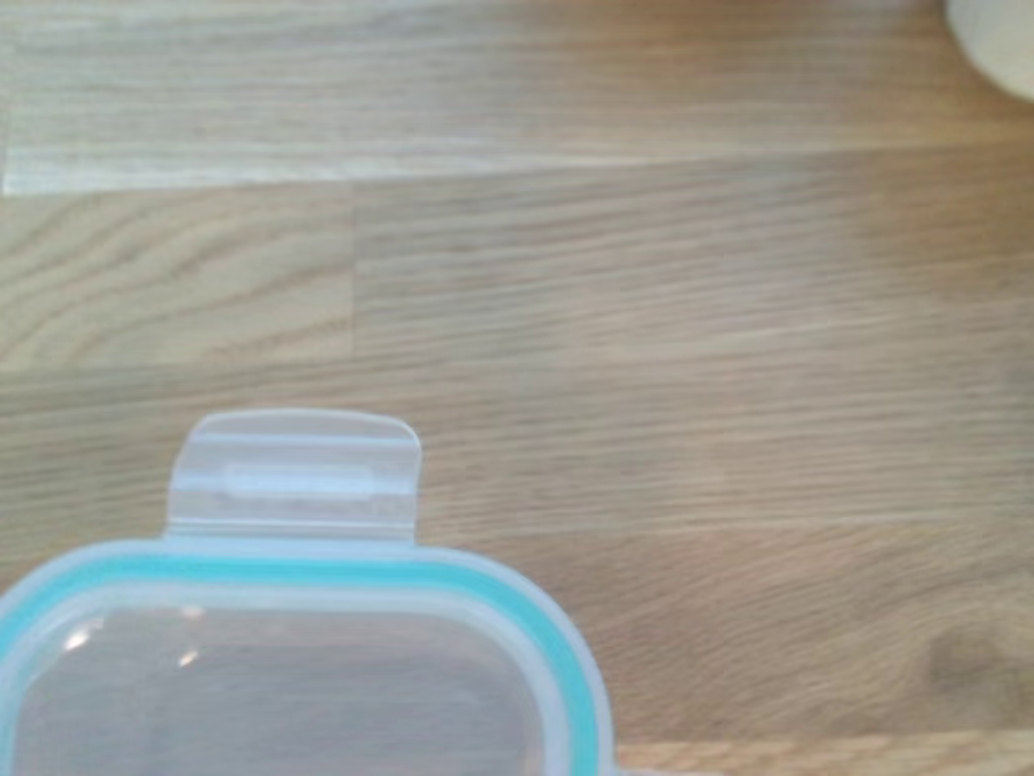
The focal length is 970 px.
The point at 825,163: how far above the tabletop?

0 centimeters

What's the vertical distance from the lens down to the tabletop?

25 centimeters

